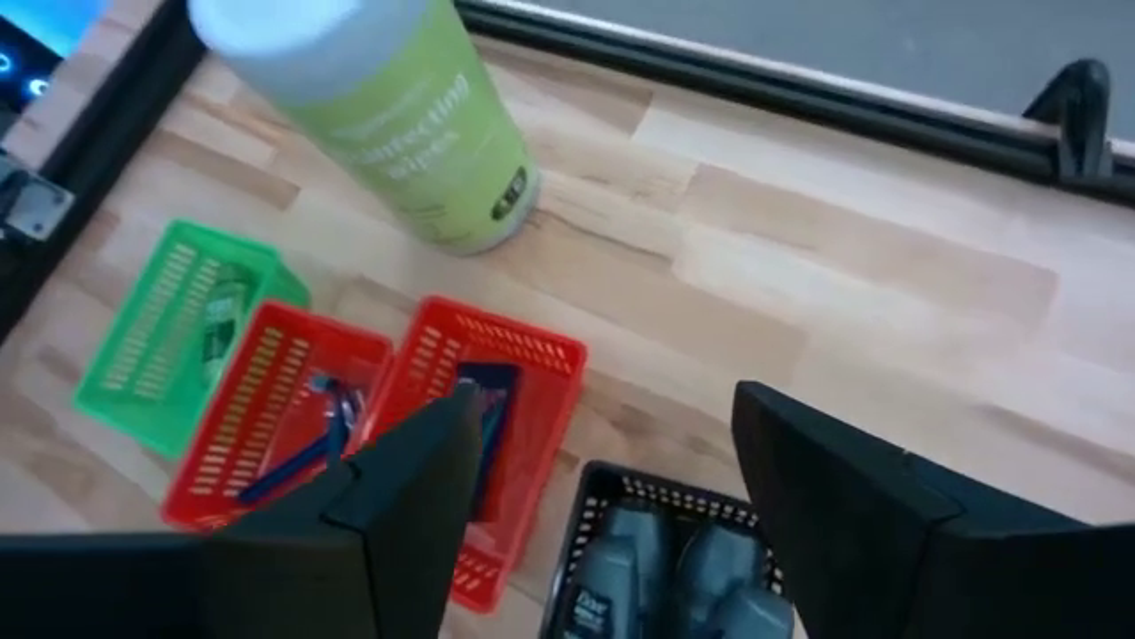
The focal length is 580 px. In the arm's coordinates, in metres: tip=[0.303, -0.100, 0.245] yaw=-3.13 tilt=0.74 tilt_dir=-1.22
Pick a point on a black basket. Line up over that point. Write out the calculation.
Black basket: pixel (696, 506)
Spot straight below the gripper: (709, 484)
Offset right in the image ≈ -0.005 m
Offset up in the image ≈ -0.014 m
Image right, in the arm's axes = (cos(yaw), sin(yaw)) = (cos(-3.13), sin(-3.13)) = (-1.000, -0.012)
Image up, in the arm's axes = (-sin(yaw), cos(yaw)) = (0.012, -1.000)
Move = offset right × image right + offset up × image up = -0.005 × (-1.000, -0.012) + (-0.014) × (0.012, -1.000) = (0.005, 0.014) m
New position = tip + move = (0.303, -0.100) + (0.005, 0.014) = (0.308, -0.086) m
Distance to move = √(0.005² + 0.014²) = 0.015 m
Lined up already (within 0.02 m)? 0.015 < 0.02, so yes
